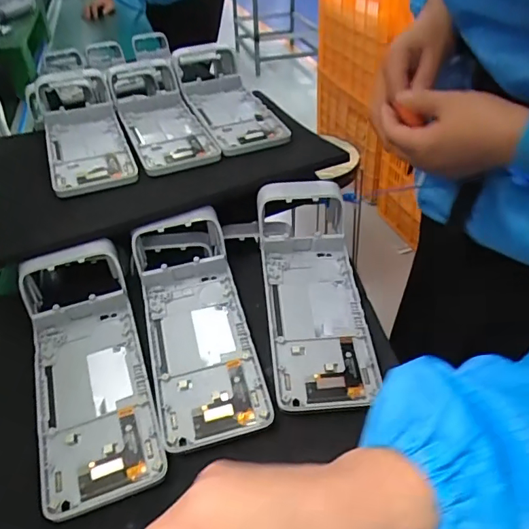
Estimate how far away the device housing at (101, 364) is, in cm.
35.5
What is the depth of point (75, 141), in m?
0.515
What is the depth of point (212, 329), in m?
0.362
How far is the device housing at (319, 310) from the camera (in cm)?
39.7
